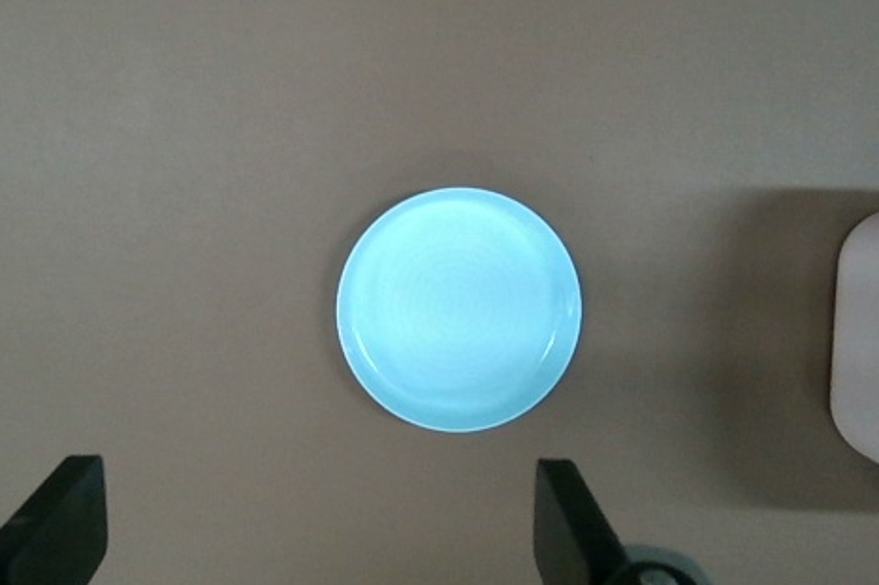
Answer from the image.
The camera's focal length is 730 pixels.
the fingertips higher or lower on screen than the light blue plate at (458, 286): lower
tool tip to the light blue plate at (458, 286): 16 inches
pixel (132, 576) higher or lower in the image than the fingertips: lower
